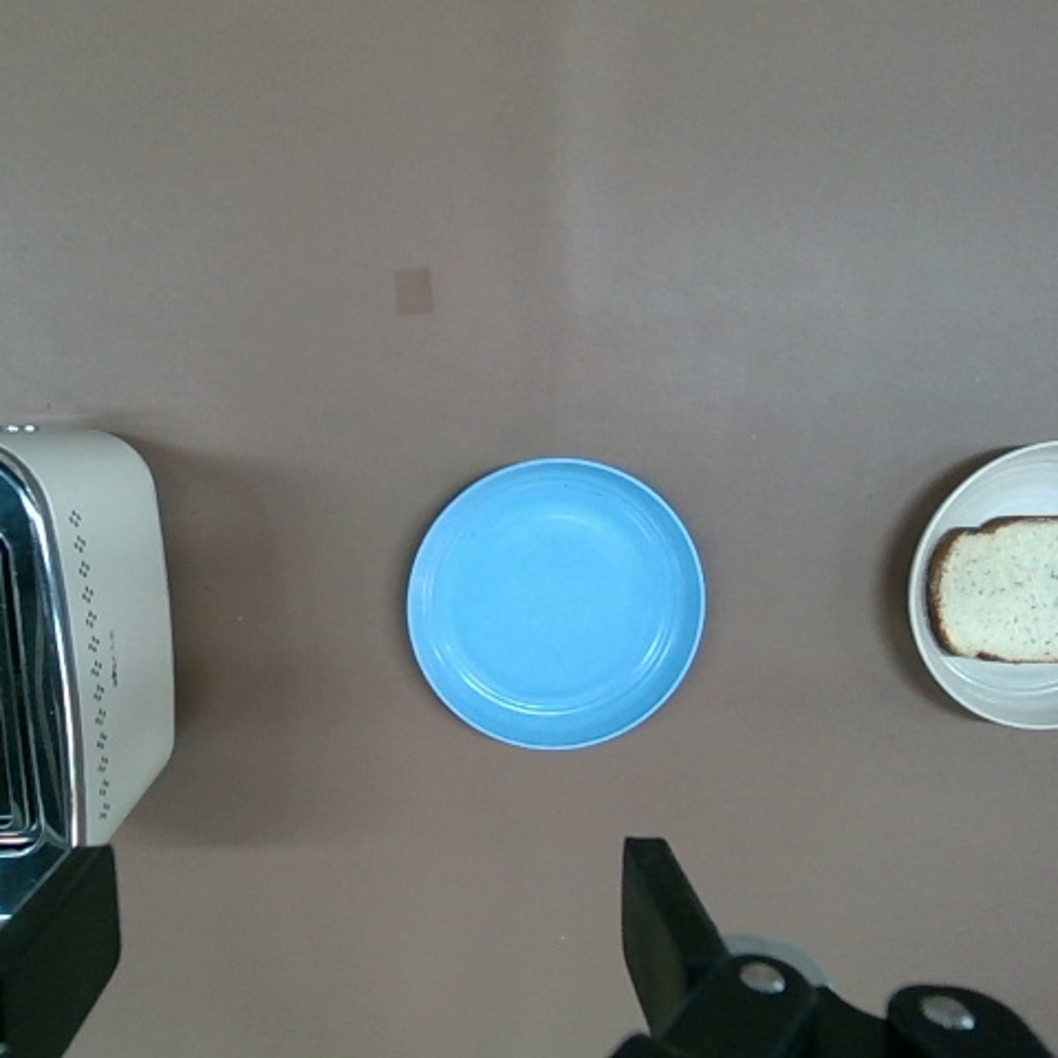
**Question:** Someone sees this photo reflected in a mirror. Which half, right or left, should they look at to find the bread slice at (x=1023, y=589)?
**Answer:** Left

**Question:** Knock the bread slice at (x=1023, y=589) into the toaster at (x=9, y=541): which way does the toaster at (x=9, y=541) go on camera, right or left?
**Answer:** Left

